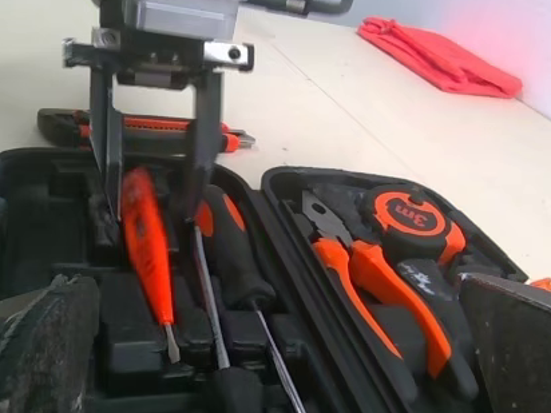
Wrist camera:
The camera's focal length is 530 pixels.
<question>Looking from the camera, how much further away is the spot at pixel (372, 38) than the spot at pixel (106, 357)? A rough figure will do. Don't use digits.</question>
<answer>Six hundred thirty-seven millimetres.</answer>
